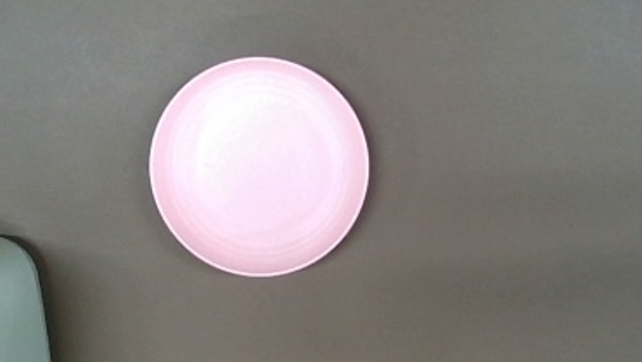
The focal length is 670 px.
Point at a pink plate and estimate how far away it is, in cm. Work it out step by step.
Pixel: (260, 158)
Endpoints: (259, 58), (259, 276)
Span in the image = 276 − 58 = 218 px
True span ≈ 19.9 cm
Depth = focal length × true span ÷ span in the image = 670 × 19.9 ÷ 218 = 61.2 cm
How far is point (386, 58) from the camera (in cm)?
61.6
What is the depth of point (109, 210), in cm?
63.9
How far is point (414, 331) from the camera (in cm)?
64.9
